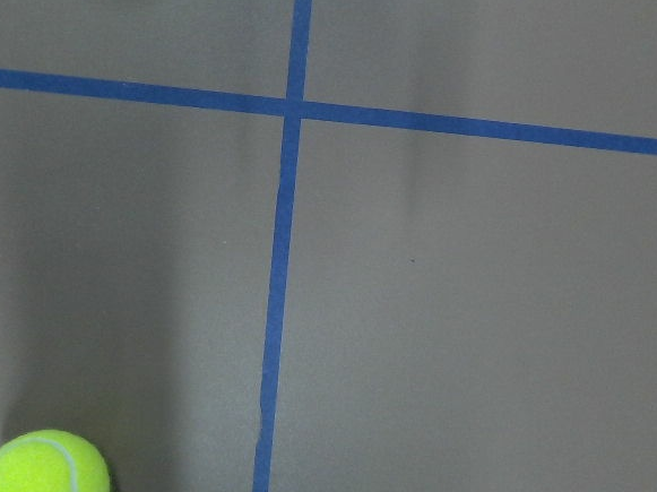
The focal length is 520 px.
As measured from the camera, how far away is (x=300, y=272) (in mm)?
315

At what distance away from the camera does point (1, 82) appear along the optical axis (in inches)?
11.19

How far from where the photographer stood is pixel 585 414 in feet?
1.127

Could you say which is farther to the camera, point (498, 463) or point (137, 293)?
point (498, 463)

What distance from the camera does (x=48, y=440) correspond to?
0.275 m

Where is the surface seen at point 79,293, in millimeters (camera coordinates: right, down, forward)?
(-145, 28, 302)

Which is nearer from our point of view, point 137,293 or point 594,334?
point 137,293

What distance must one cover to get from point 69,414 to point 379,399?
18.7cm

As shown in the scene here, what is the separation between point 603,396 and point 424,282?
0.143m

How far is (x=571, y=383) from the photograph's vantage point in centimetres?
34.1

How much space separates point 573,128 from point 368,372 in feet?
0.641

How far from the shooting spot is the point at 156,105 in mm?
295

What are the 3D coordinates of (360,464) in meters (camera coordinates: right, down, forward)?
(0.020, 0.137, 0.330)

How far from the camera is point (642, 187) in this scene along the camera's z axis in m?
0.332

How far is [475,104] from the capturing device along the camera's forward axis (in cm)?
31.4

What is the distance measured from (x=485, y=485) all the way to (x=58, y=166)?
327 mm

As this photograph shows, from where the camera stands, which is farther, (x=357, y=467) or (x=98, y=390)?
(x=357, y=467)

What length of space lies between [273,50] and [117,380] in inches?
8.45

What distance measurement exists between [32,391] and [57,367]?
21mm

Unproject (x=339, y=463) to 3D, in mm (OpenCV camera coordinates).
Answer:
(7, 136, 329)

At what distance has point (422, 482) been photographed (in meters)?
0.336
